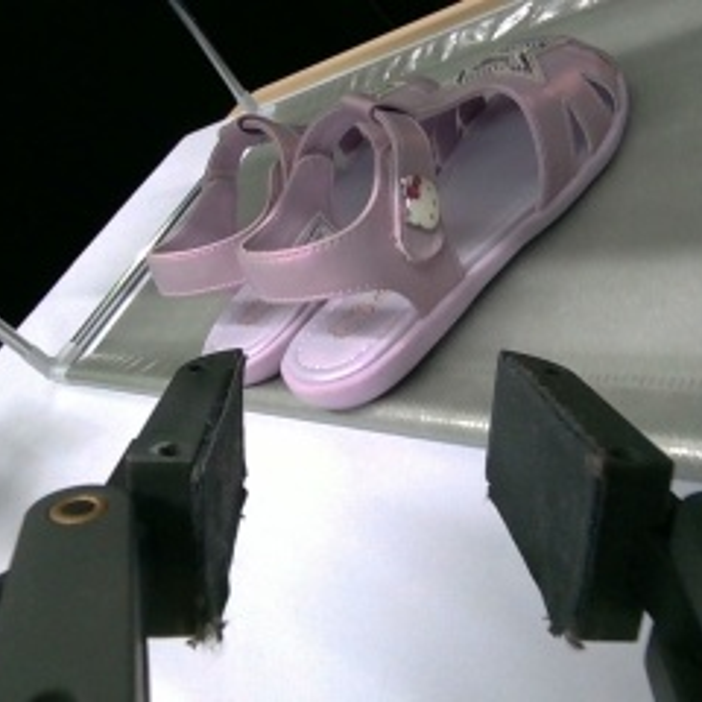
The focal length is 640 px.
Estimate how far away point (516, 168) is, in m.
0.232
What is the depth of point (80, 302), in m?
0.495
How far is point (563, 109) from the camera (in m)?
0.212
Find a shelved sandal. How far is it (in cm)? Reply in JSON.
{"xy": [498, 147], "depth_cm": 24.8}
